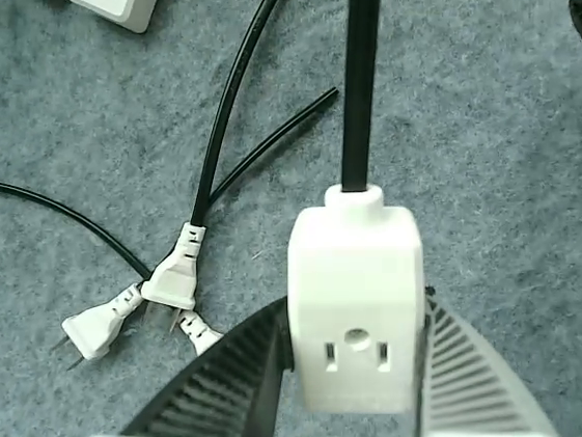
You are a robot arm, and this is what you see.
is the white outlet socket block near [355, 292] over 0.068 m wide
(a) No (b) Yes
a

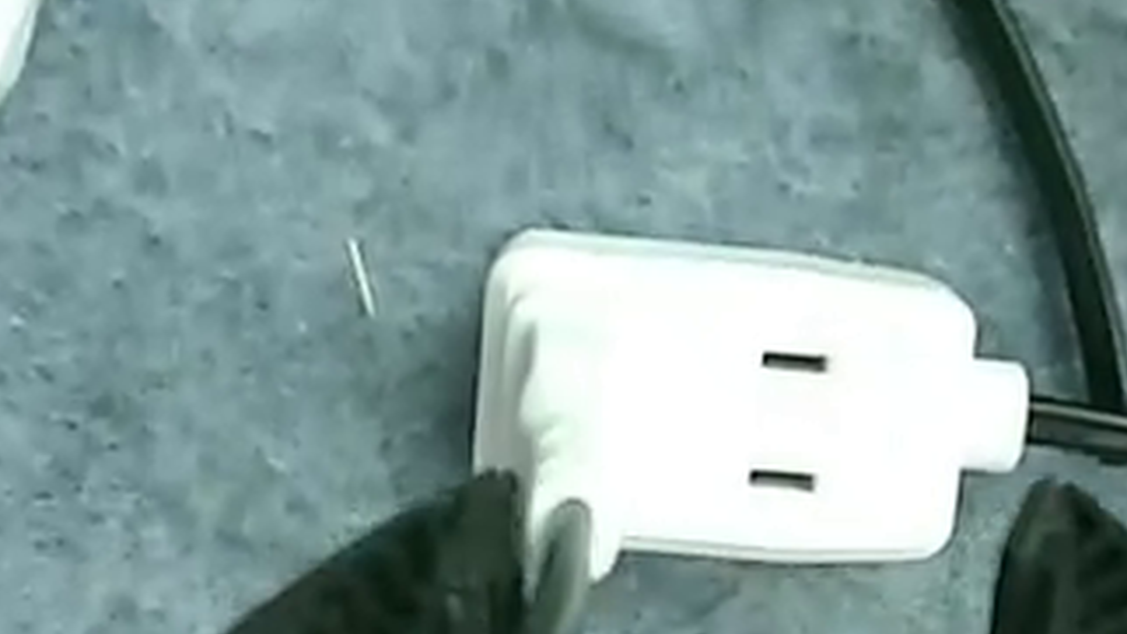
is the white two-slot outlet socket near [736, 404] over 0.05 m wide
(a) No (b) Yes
a

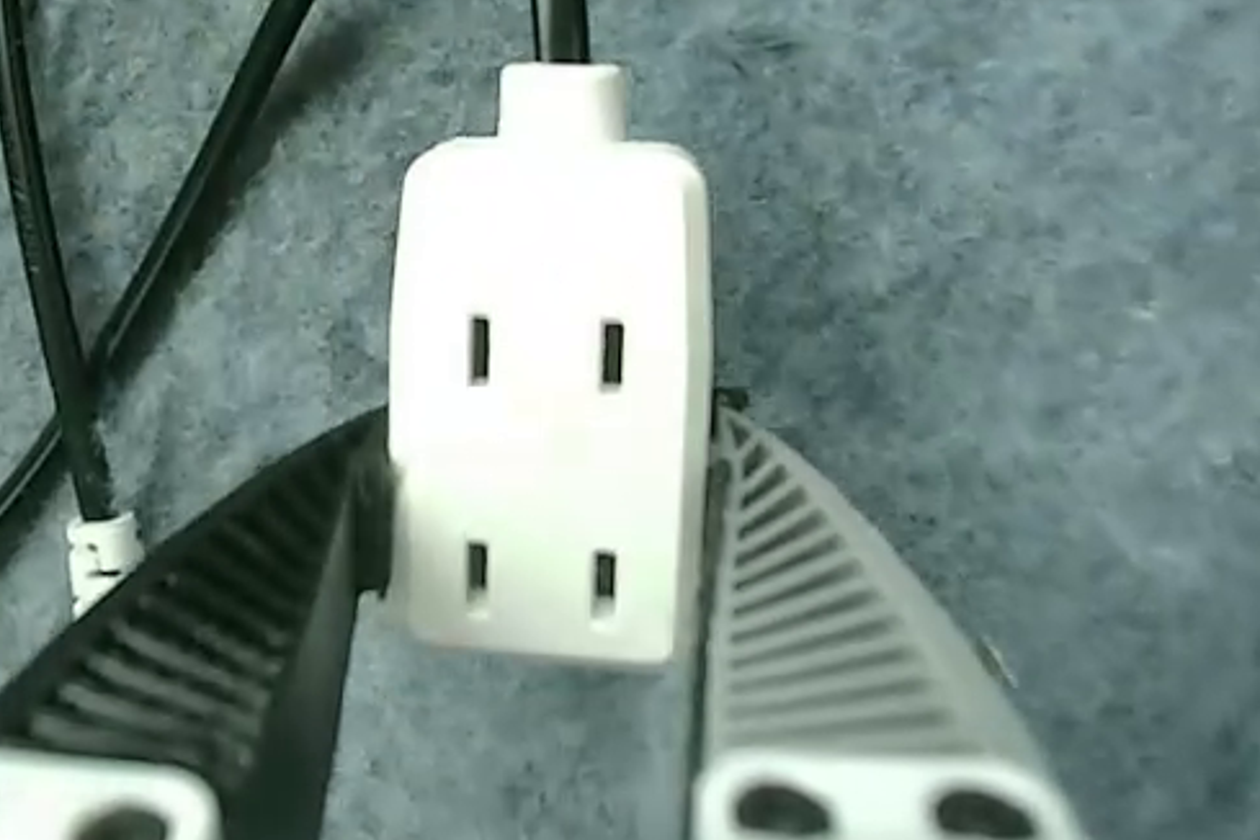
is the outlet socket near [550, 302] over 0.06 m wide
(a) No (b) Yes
a

